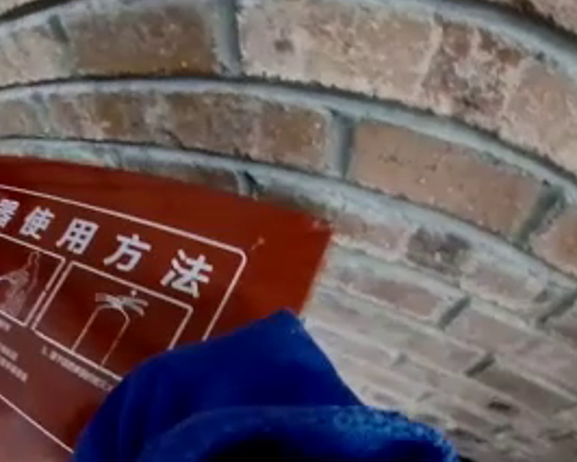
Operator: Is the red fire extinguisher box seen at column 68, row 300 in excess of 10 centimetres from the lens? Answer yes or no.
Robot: yes
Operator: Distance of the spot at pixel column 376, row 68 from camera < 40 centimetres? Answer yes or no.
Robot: yes
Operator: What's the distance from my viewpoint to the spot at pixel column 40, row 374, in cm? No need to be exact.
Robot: It's roughly 12 centimetres from the lens.
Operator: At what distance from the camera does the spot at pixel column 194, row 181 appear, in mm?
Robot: That's 271 millimetres.
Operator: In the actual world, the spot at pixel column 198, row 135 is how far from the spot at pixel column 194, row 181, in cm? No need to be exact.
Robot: The distance is about 5 centimetres.
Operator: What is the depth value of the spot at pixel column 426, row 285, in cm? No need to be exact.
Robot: Estimated at 27 centimetres.
